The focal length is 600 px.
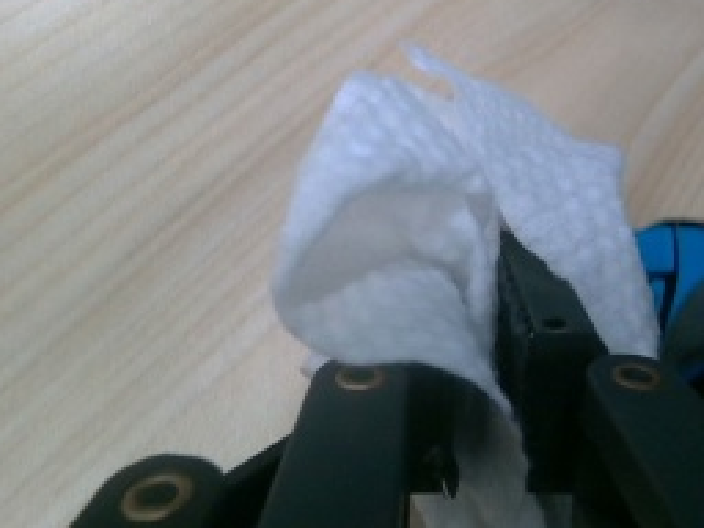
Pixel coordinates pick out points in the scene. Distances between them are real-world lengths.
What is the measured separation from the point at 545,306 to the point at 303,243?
3.3 centimetres

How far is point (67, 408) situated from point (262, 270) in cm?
4.2

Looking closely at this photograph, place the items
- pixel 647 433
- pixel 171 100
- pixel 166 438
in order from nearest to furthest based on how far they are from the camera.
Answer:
pixel 647 433, pixel 166 438, pixel 171 100

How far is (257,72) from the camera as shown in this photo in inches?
5.49

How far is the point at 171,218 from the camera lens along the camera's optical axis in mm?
125

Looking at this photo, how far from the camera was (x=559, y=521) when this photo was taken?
2.83 inches

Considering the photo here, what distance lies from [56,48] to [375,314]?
0.356 feet

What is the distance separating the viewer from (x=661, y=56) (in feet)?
0.49

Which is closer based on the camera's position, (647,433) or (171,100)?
(647,433)

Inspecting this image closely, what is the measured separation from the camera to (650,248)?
0.11m

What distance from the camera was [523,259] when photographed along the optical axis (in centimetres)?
8.0

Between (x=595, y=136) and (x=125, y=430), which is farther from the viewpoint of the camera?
(x=595, y=136)

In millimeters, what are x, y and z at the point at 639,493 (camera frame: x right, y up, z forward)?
(26, -21, 52)

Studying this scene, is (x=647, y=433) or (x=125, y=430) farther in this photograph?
(x=125, y=430)

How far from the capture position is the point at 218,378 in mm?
114

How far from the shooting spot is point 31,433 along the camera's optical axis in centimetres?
10.9

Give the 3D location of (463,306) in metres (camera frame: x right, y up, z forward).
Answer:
(0.015, -0.006, 0.080)

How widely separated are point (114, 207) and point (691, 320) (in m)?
0.11

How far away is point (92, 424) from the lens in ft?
0.36

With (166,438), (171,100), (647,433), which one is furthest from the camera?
(171,100)

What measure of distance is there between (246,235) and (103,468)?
4.9 cm

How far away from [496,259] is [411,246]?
13 mm

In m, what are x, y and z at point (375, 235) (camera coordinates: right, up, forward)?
(0.003, 0.004, 0.082)
